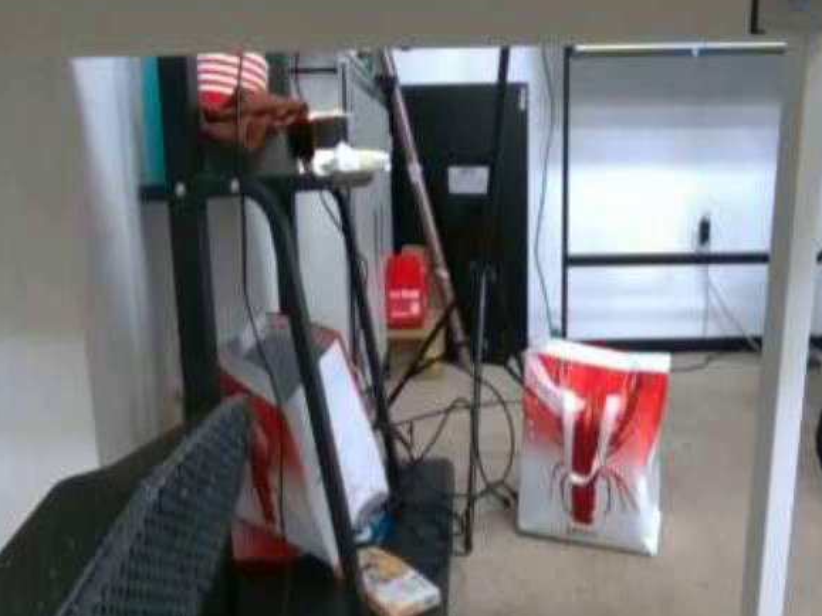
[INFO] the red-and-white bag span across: 1 foot
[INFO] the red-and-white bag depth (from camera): 5 feet
